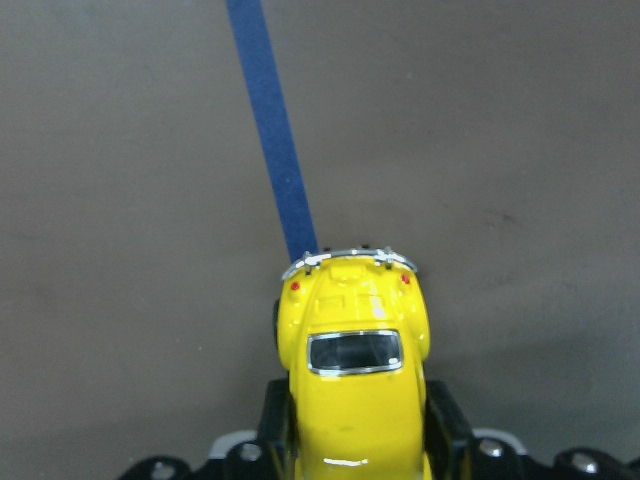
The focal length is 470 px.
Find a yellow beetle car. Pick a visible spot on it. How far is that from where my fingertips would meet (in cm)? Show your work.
Where the fingertips would meet: pixel (356, 407), depth ≈ 16.0 cm
Yellow beetle car: pixel (352, 330), depth ≈ 12.6 cm
Ahead = object depth − fingertip depth = 12.6 − 16.0 = -3.4 cm
Right of the fingertips ≈ -0.4 cm
Down from the fingertips ≈ -3.3 cm
Straight-line distance = √(ahead² + right² + down²) = √((-3.4)² + (-0.4)² + (-3.3)²) = 4.8 cm
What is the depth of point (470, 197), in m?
0.149
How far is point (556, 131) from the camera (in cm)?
14.2
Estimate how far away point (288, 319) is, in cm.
13.3
